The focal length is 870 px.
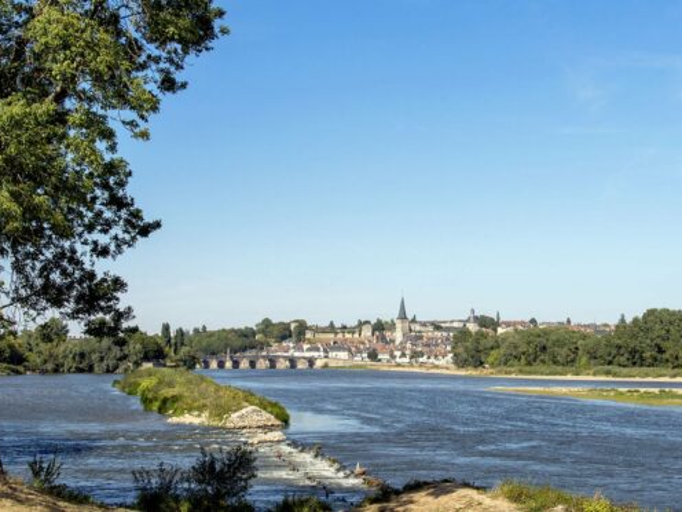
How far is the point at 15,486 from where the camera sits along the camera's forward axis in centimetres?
2110

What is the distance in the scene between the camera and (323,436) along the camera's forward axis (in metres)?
55.5

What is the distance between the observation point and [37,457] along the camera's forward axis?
1691 inches

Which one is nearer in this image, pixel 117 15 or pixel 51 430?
pixel 117 15

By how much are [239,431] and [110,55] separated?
41822mm

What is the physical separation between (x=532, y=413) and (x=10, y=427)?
44529 mm

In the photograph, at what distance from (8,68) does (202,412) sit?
4918 centimetres

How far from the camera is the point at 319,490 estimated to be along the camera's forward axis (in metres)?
32.2

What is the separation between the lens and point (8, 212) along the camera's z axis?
52.7 feet

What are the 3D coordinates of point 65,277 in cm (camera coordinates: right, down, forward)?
(-741, 57, 2348)

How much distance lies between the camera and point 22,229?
17982 millimetres

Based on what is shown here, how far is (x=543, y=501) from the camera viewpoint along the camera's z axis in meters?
24.4

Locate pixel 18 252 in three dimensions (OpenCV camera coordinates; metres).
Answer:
(-7.99, -0.08, 21.68)

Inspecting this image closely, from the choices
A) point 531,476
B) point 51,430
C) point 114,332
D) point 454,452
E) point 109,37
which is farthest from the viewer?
point 51,430

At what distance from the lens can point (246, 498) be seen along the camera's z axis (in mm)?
29711

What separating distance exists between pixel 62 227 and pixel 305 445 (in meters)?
34.2

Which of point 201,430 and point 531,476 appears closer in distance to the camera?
point 531,476

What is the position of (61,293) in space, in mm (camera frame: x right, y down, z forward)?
(-7431, 1005, 23215)

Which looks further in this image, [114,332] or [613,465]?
[613,465]

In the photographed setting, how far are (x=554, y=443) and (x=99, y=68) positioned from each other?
1660 inches

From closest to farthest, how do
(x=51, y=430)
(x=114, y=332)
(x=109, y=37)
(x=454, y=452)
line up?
(x=109, y=37) < (x=114, y=332) < (x=454, y=452) < (x=51, y=430)

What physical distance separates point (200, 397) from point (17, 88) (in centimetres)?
5375

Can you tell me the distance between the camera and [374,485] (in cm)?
3395
